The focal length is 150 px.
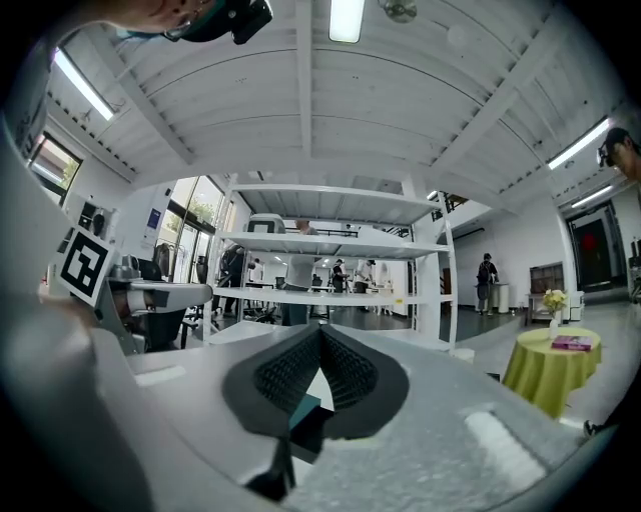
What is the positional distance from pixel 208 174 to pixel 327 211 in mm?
1891

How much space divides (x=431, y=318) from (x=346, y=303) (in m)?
1.20

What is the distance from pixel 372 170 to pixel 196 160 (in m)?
2.58

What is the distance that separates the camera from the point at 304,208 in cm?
146.0

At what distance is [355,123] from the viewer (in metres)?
1.38

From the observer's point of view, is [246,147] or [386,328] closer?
[246,147]

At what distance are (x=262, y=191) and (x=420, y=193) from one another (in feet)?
5.95

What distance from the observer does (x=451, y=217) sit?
128.59 inches

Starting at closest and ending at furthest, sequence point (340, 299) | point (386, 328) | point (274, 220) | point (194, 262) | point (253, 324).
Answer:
point (340, 299), point (274, 220), point (253, 324), point (386, 328), point (194, 262)

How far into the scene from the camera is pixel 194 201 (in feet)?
13.36

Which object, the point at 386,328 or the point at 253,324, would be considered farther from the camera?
the point at 386,328

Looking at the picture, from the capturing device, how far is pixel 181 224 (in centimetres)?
359.9

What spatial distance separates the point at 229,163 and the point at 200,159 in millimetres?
553

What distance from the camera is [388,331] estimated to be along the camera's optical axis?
1.41 metres

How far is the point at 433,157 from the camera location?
1.63m

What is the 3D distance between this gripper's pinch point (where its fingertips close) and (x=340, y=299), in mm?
887

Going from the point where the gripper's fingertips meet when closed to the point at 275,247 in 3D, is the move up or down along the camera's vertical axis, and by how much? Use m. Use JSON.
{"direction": "up", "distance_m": 0.078}

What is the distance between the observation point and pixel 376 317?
133.11 inches

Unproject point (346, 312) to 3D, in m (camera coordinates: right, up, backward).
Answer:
(0.683, -1.725, -3.964)

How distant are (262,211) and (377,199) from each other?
1154 mm

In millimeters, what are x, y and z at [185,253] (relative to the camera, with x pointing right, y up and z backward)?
(-4350, -105, -3888)

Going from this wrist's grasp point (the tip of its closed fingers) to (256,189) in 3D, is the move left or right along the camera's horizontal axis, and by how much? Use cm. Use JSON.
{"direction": "left", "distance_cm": 49.8}

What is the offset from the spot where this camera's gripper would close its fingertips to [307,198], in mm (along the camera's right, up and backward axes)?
(-109, 504, -1163)

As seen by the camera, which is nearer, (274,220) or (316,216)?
(274,220)

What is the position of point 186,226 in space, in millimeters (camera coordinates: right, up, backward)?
(-4361, 772, -3911)

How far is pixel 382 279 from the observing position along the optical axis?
420.7 centimetres

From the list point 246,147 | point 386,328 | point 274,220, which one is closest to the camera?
point 274,220
